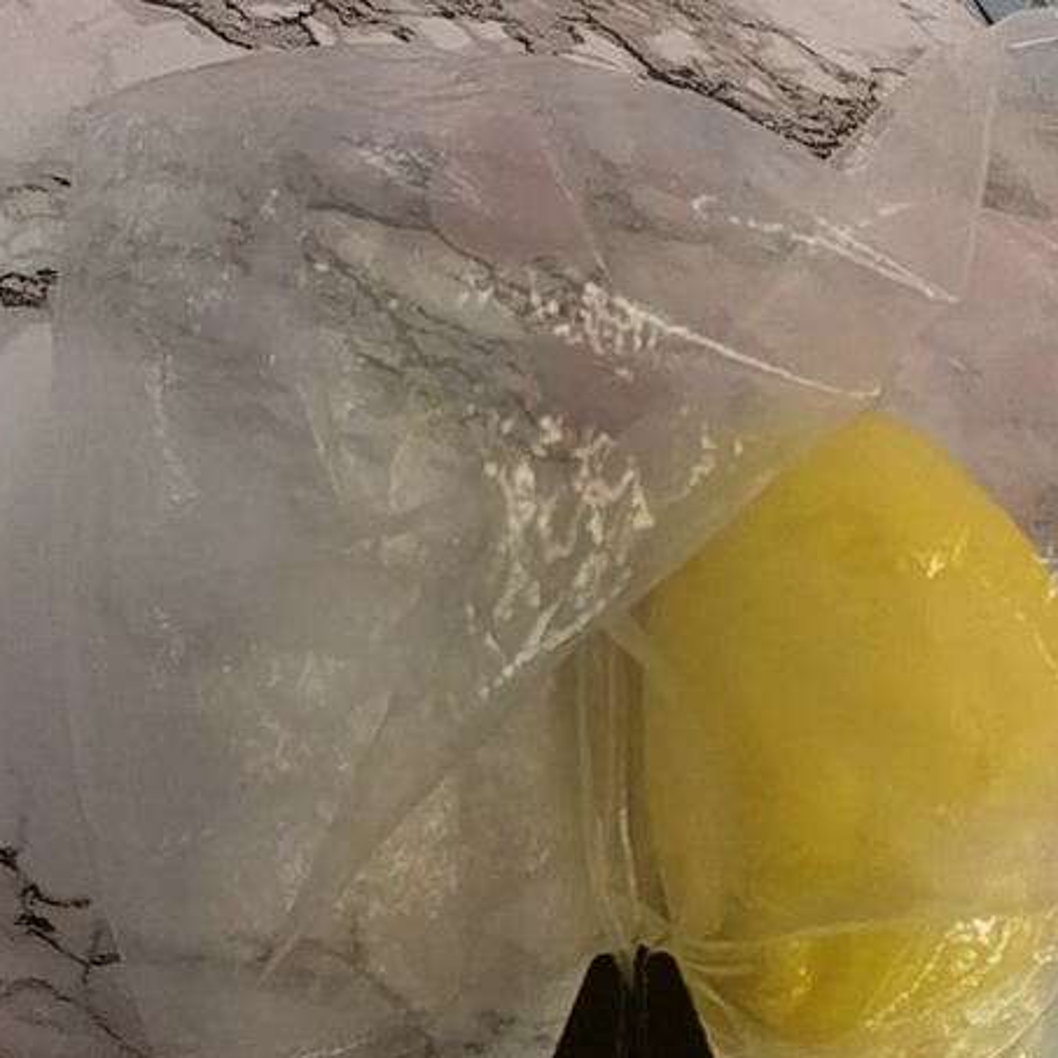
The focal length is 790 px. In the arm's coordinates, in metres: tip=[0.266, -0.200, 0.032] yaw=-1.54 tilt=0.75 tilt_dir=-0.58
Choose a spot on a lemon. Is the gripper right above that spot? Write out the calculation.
Lemon: pixel (869, 676)
Spot straight below the gripper: (560, 940)
Gap right in the picture ≈ 0.030 m
Gap up in the picture ≈ 0.040 m
Picture right, in the arm's axes = (cos(yaw), sin(yaw)) = (cos(-1.54), sin(-1.54)) = (0.031, -1.000)
Picture up, in the arm's axes = (-sin(yaw), cos(yaw)) = (1.000, 0.031)
Move = gap right · picture right + gap up · picture up = 0.030 · (0.031, -1.000) + 0.040 · (1.000, 0.031) = (0.041, -0.029) m
Target = tip + move = (0.266, -0.200) + (0.041, -0.029) = (0.307, -0.229) m
Distance to move = √(0.041² + (-0.029)²) = 0.050 m
Lined up (within 0.02 m)? 0.050 ≥ 0.02, so no
